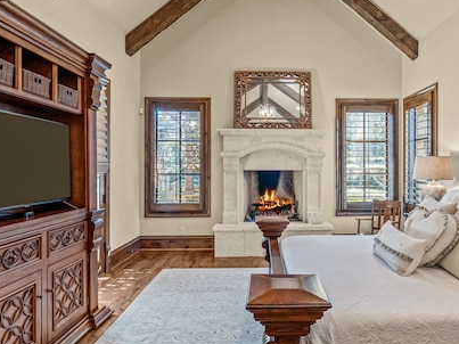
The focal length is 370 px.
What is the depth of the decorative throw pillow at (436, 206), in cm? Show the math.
Edges: (421, 202), (456, 210)
Physical size ~ 22.3 cm
Size in the image = sqrt((456 - 421)**2 + (210 - 202)**2) = 36 px
Distance from the camera = focal length * physical size / size in the image = 370 * 22.3 / 36 = 229.2 cm
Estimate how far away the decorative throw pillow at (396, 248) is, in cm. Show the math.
Edges: (374, 237), (420, 262)
Physical size ~ 28.4 cm
Size in the image = sqrt((420 - 374)**2 + (262 - 237)**2) = 52 px
Distance from the camera = focal length * physical size / size in the image = 370 * 28.4 / 52 = 202.1 cm
